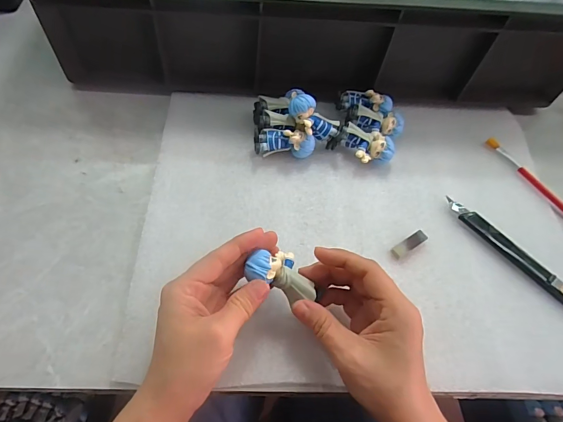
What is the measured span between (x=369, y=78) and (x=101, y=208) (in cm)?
31.8

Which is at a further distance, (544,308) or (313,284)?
(544,308)

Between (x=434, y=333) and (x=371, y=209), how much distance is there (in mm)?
123

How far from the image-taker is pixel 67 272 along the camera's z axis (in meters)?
0.301

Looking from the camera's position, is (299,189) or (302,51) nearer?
(299,189)

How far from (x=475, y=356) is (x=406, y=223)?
12.6cm

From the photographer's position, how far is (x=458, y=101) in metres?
0.451

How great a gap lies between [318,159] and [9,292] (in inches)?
12.29

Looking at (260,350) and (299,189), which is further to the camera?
(299,189)

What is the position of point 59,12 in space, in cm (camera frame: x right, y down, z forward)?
(-22.1, -19.7, 34.5)

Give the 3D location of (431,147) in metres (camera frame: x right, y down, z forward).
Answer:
(0.167, -0.071, 0.421)

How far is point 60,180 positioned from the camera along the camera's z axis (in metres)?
0.347

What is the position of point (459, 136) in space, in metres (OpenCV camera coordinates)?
(0.203, -0.085, 0.431)

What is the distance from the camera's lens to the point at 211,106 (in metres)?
0.422

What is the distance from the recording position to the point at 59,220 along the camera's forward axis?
0.325m

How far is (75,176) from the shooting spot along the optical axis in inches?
13.85

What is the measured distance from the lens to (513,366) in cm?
30.5

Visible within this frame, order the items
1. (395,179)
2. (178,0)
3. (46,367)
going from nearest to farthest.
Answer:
(46,367) → (178,0) → (395,179)

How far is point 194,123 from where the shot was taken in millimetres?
402

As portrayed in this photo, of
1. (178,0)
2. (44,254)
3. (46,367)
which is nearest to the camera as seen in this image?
(46,367)

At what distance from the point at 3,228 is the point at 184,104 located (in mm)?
223

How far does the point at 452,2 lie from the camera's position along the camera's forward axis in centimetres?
35.6

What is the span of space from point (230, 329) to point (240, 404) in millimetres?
243
